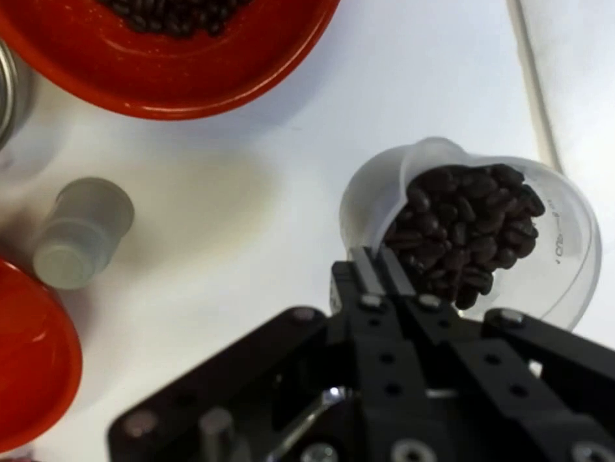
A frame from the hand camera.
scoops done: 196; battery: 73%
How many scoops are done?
196 scoops

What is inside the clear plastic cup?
dark coffee beans

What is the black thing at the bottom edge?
It is the gripper, with metal screws on it.

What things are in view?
two red bowls, a clear cup, dark beans, a small grey container, a metal rim, a black gripper, a white surface

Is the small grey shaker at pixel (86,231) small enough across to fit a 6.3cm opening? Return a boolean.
true

